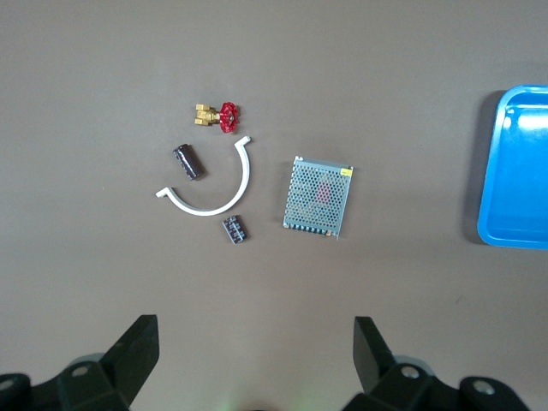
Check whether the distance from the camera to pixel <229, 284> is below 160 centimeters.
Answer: yes
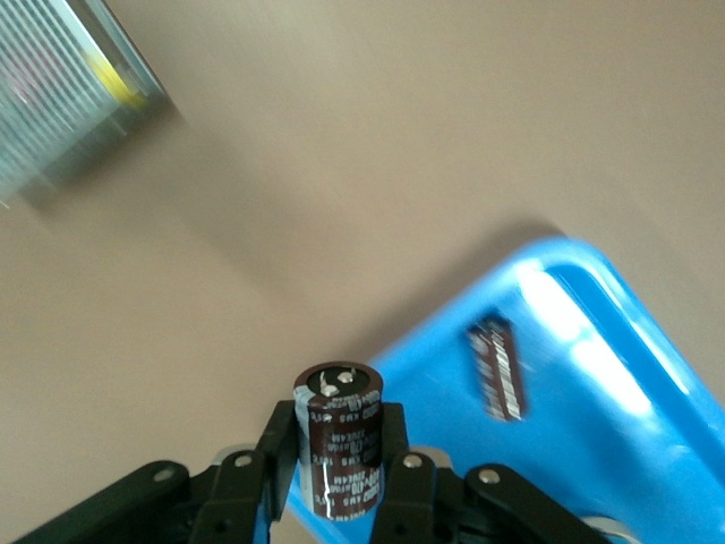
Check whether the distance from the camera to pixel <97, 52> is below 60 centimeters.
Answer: yes
